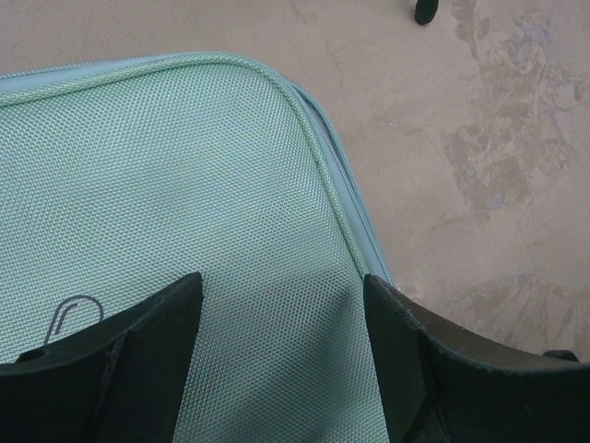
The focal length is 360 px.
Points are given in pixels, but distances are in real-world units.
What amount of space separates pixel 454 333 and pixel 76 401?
0.081 meters

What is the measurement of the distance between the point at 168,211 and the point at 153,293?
1.23 inches

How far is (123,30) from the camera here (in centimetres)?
24.2

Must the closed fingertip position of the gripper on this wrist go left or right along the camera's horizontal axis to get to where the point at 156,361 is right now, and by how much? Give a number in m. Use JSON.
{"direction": "left", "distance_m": 0.033}

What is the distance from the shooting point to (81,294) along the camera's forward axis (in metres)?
0.120

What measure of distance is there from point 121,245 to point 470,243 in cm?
25.9

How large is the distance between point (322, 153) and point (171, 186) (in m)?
0.069

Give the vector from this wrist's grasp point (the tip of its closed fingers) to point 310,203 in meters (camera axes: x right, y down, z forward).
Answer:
(0.012, -0.033, 0.001)

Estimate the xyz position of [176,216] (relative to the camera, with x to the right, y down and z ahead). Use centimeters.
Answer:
(-4.6, -0.3, 13.3)

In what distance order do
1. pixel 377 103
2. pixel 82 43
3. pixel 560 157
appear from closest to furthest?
pixel 82 43 < pixel 377 103 < pixel 560 157

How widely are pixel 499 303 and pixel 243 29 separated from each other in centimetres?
29.3

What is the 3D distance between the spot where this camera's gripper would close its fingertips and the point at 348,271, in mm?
28

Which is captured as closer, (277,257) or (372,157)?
(277,257)

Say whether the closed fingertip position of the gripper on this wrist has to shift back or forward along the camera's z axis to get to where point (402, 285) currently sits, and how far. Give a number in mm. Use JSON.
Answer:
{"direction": "forward", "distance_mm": 118}

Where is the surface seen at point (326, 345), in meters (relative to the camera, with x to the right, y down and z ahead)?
(0.010, 0.048, 0.143)

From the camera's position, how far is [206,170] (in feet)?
0.460

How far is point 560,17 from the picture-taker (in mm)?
370

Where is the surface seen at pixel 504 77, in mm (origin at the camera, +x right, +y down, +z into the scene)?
(191, -137, 333)

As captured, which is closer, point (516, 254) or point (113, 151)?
point (113, 151)

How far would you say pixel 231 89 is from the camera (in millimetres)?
152

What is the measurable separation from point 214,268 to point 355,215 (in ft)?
0.215

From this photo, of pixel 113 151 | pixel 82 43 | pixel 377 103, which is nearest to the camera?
pixel 113 151

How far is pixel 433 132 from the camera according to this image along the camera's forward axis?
29.9 cm

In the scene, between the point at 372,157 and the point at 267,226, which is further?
the point at 372,157

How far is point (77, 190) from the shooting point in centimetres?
12.6

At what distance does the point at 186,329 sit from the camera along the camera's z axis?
129mm

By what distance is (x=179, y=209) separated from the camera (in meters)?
0.134
